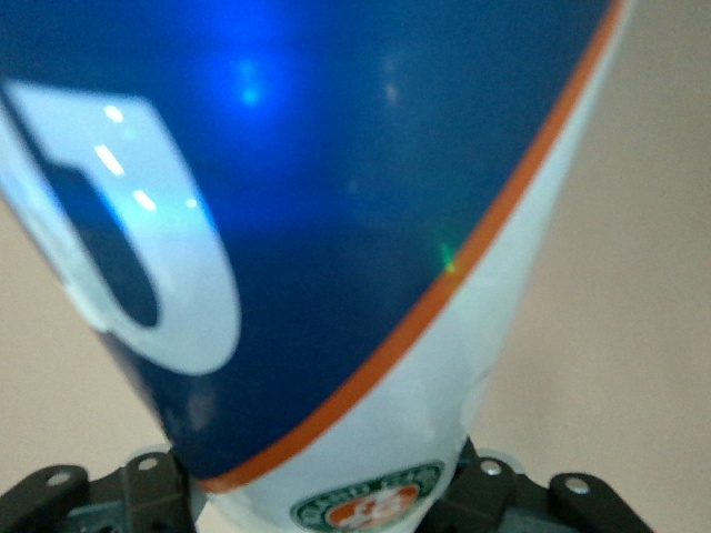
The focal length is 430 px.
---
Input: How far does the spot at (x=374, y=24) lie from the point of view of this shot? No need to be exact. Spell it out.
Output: six centimetres
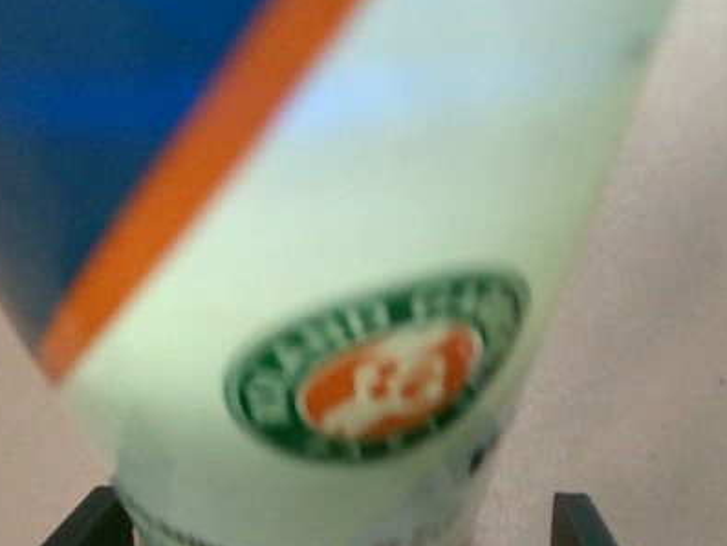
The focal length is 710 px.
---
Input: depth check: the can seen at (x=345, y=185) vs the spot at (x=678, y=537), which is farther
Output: the spot at (x=678, y=537)
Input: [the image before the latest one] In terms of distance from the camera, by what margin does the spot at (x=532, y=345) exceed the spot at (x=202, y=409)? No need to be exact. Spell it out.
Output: eighteen centimetres
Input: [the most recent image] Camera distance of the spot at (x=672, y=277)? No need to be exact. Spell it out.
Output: twenty-one centimetres
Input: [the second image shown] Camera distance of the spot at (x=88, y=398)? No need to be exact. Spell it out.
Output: nine centimetres
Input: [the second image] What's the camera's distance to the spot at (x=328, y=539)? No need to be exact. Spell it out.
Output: ten centimetres
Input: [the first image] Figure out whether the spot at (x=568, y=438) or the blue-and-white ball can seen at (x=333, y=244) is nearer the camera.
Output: the blue-and-white ball can seen at (x=333, y=244)
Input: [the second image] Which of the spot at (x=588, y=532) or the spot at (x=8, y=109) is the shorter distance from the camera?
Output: the spot at (x=8, y=109)
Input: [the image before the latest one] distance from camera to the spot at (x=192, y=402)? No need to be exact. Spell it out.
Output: six centimetres
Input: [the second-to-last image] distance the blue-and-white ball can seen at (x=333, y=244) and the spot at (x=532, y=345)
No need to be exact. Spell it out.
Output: twenty-two centimetres
